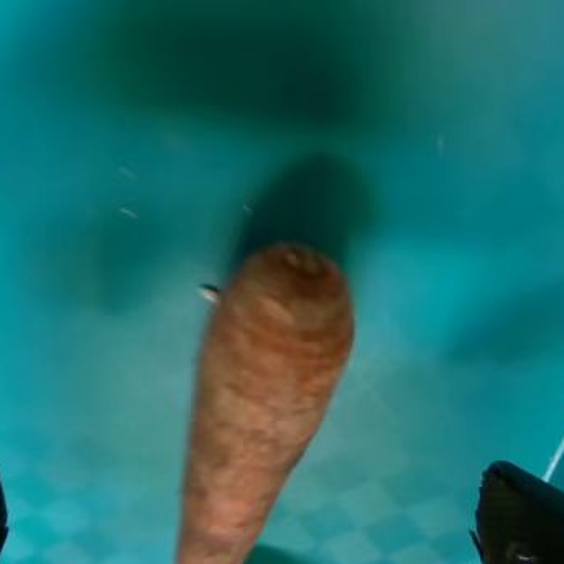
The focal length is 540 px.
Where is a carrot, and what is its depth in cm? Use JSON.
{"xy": [278, 342], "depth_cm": 8.5}
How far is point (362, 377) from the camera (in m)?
0.118
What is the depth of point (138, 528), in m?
0.148
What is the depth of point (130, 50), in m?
0.095
